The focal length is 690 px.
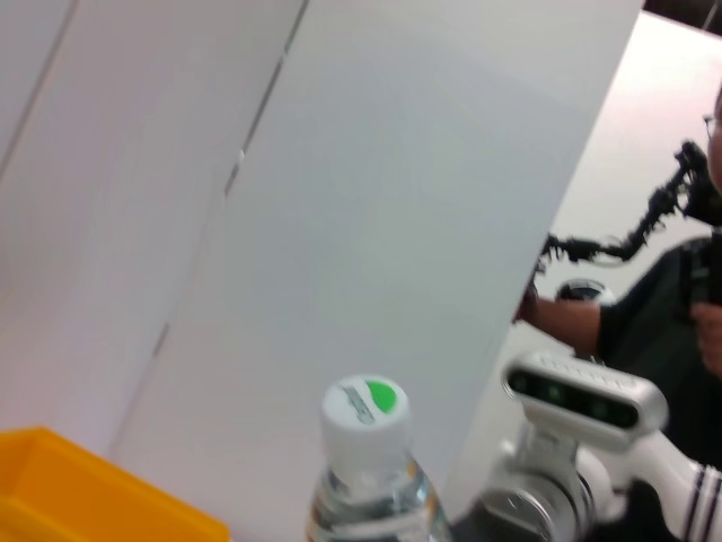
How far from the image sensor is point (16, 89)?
45.6 cm

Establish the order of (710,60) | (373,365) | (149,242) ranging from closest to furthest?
(149,242), (373,365), (710,60)

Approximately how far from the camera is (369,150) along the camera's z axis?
34.05 inches

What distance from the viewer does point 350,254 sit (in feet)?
2.819

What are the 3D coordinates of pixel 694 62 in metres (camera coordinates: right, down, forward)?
(1.571, -0.974, 3.197)

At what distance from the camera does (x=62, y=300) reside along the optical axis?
23.97 inches

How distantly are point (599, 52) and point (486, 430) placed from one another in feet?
6.123

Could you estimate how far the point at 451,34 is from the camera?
2.848ft

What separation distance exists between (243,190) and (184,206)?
11.6 cm

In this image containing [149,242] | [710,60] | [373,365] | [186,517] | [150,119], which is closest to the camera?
[186,517]

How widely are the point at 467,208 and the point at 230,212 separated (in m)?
0.297

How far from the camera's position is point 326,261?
0.859 m

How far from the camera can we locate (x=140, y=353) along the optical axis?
814 mm

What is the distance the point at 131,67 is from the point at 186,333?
0.379m

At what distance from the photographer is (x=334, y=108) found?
86.7 cm

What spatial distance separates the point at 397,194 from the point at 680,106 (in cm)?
280.1

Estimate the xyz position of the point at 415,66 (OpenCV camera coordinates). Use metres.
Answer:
(0.078, -0.262, 0.868)

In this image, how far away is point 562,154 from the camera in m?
0.863

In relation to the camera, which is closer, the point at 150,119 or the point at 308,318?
the point at 150,119

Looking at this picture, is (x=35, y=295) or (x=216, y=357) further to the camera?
(x=216, y=357)

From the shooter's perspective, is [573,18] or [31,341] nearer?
[31,341]

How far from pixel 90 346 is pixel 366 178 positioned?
379 millimetres

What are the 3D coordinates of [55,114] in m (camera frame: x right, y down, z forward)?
(-0.215, -0.116, 0.503)
